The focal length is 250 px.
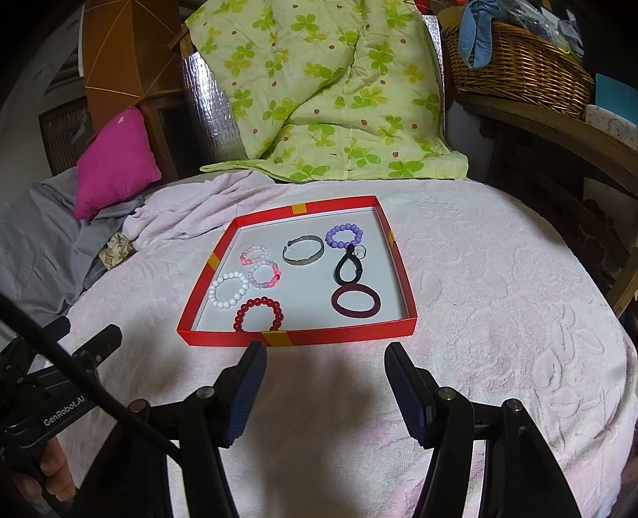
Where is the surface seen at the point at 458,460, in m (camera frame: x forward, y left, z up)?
(0.043, -0.034, -0.046)

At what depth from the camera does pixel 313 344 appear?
9.60 inches

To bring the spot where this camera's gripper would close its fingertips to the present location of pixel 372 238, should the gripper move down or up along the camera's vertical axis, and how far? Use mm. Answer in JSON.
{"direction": "up", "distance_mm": 98}

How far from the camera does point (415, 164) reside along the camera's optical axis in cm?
55.0

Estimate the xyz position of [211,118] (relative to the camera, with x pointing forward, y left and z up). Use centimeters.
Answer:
(78.4, 46.7, 68.0)

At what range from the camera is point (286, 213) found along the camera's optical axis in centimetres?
42.9

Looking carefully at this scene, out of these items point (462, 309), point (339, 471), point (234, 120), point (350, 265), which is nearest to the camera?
point (339, 471)

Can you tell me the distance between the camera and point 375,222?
0.381 metres

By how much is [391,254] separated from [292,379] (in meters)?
0.203

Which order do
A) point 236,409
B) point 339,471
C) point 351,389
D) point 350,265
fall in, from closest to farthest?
point 236,409
point 339,471
point 351,389
point 350,265

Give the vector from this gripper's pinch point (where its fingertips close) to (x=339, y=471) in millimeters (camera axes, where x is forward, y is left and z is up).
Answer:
(24, -12, -117)

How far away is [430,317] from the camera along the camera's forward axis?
0.252 metres

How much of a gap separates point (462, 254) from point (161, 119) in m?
1.075

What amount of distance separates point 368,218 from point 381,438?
0.325 m

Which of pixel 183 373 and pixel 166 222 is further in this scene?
pixel 166 222

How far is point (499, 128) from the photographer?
25.38 inches

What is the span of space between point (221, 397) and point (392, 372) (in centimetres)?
7.0

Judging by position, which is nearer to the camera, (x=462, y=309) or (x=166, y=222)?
(x=462, y=309)

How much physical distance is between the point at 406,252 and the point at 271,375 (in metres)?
0.244

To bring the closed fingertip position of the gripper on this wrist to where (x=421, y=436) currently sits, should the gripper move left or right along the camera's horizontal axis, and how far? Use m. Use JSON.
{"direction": "right", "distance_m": 0.031}

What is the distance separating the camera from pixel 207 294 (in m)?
0.319

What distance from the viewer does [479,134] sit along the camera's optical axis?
71.0 centimetres

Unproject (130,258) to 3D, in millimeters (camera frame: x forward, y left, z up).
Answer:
(516, 524, 60)

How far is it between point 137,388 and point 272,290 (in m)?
0.229

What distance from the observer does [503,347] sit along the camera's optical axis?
20.7 centimetres

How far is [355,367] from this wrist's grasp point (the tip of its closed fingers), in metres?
0.109

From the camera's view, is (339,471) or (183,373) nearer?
(339,471)
